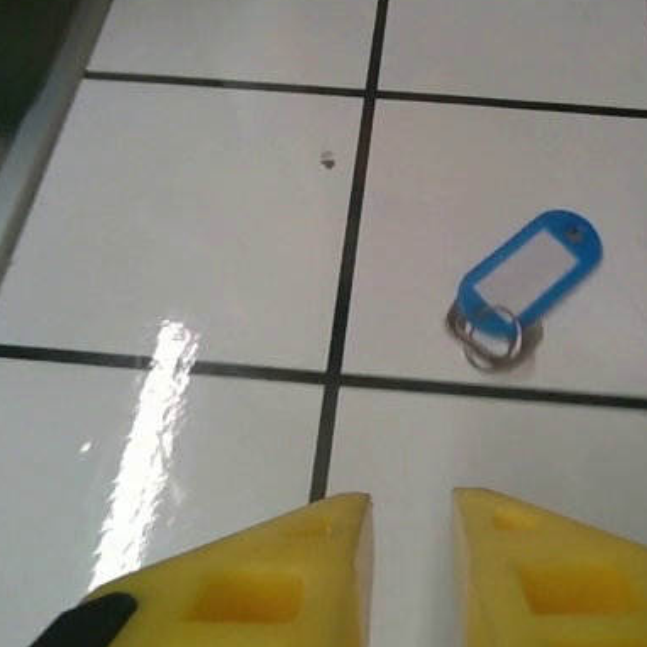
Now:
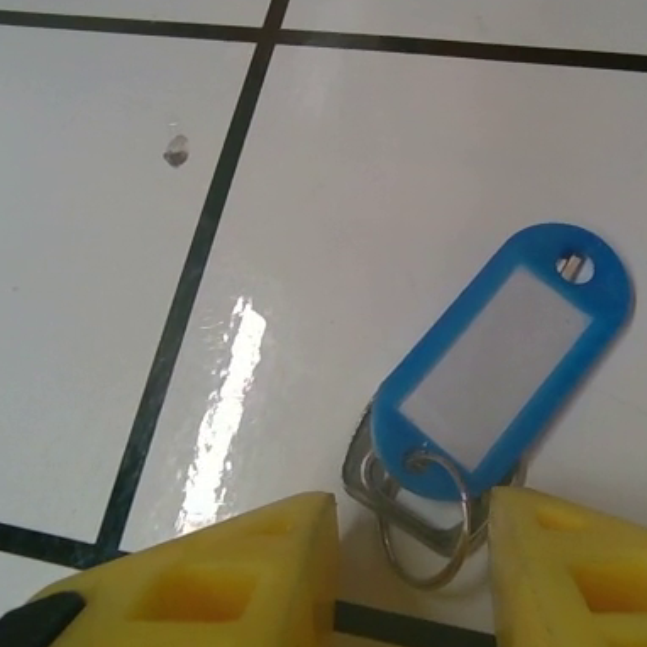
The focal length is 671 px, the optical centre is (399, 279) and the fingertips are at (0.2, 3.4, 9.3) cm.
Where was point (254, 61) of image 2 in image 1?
[365, 109]
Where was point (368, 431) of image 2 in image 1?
[458, 300]
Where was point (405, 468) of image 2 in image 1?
[477, 316]
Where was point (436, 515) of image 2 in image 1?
[496, 340]
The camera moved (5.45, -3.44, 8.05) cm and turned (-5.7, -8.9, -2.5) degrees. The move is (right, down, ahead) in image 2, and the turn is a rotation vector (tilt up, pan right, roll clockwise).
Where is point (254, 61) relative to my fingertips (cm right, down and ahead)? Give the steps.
In image 1: (365, 109)
Lens distortion: small
Corrected for the turn = (365, 109) rotated by (5.7, 8.9, 2.5) degrees = (479, 36)
Disparity in x = 479 - 254 = 225 px
Pixels from centre = 479 - 399 = 80 px
Depth = (focal length · move right - pixels from centre · move ahead) / disparity = (671 · 5.45 - 80 · 8.05) / 225 = (3656.95 - 644) / 225 = 3012.95 / 225 = 13.4 cm
Right of the camera = (x - centre x) · depth / focal length = (254 - 399) · 13.4 / 671 = -2.9 cm
Down from the camera = (y - centre y) · depth / focal length = (61 - 279) · 13.4 / 671 = -4.4 cm
From the fingertips = (right, down, depth) - fingertips = (-2.9, -4.4, 13.4) - (0.2, 3.4, 9.3) = (-3.1, -7.8, 4.1) cm
Is that point where the fingertips would close? no
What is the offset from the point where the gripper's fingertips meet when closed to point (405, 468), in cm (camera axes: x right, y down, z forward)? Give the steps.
In image 1: (477, 316)
Lens distortion: small
Corrected for the turn = (477, 316) rotated by (5.7, 8.9, 2.5) degrees = (585, 255)
Disparity in y = 255 - 468 = -213 px
Pixels from centre = 255 - 279 = -24 px
Depth = (focal length · move down - pixels from centre · move ahead) / disparity = (671 · (-3.44) - (-24) · 8.05) / (-213) = (-2308.24 - (-193.2)) / (-213) = -2115.04 / (-213) = 9.9 cm
Right of the camera = (x - centre x) · depth / focal length = (405 - 399) · 9.9 / 671 = 0.1 cm
Down from the camera = (y - centre y) · depth / focal length = (468 - 279) · 9.9 / 671 = 2.8 cm
From the fingertips = (right, down, depth) - fingertips = (0.1, 2.8, 9.9) - (0.2, 3.4, 9.3) = (-0.1, -0.6, 0.6) cm
Is that point where the fingertips would close? maybe
